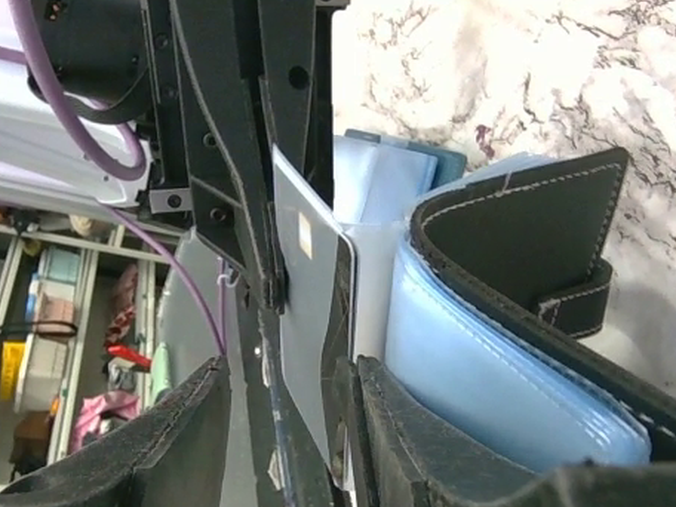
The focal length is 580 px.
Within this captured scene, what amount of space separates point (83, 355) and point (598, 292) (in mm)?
2556

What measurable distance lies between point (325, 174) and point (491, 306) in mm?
139

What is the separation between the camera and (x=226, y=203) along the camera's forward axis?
0.233 metres

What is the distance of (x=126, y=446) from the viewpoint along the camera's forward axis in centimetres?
8.6

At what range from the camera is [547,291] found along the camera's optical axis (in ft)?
0.547

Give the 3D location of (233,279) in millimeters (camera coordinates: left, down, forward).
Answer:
(125, 31, 688)

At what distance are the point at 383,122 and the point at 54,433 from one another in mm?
2171

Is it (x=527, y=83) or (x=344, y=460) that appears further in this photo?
(x=527, y=83)

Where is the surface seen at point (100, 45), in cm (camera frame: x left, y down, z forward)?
(11.3, -9.8, 27.6)

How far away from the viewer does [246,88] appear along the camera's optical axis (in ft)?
0.667

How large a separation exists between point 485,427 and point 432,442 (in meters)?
0.029

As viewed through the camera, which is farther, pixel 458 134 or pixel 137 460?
pixel 458 134

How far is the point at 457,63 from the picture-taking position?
345 mm

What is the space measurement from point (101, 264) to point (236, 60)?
119.57 inches

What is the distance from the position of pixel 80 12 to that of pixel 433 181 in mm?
197

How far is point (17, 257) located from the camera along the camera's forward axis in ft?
8.616

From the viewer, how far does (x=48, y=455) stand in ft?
6.781

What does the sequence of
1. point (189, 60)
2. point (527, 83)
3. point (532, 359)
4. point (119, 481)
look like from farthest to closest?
point (527, 83), point (189, 60), point (532, 359), point (119, 481)

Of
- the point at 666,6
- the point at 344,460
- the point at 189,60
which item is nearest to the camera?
the point at 344,460

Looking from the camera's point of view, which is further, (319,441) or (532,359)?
(319,441)

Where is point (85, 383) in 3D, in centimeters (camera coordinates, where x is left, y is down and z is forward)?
(105.5, 54.0, 234.5)

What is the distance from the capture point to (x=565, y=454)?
9.7 centimetres

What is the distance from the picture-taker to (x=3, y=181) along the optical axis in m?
0.807
